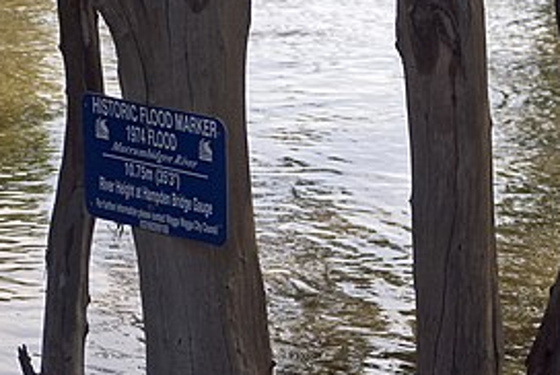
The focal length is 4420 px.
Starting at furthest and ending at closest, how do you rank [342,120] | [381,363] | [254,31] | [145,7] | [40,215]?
[254,31] → [342,120] → [40,215] → [381,363] → [145,7]

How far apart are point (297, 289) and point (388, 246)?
4.36 feet

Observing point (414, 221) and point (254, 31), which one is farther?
point (254, 31)

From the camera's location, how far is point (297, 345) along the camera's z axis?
56.4 feet

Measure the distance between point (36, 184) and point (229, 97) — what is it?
8737 millimetres

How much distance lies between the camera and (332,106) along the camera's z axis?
81.2ft

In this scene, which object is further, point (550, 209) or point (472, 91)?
point (550, 209)

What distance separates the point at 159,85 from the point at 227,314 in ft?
2.40

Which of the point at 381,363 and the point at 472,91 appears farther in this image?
the point at 381,363

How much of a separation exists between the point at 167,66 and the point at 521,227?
305 inches

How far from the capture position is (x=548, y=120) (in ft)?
79.2

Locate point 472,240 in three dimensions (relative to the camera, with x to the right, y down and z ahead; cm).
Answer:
(62, 17, 1417)

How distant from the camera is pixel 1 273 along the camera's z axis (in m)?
18.7

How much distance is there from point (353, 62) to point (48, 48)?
6.27 ft

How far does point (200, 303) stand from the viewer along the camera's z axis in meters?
12.9

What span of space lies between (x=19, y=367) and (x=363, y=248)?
3.60 metres

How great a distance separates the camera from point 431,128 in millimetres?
14120

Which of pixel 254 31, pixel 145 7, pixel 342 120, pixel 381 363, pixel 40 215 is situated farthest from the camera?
pixel 254 31

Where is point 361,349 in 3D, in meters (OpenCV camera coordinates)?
(0.32, 0.63, 17.15)

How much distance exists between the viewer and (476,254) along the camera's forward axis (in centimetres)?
1418

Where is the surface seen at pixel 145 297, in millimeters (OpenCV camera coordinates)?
(-401, 328, 13132)

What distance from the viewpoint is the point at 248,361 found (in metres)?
13.1

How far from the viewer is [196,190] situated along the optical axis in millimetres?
12613
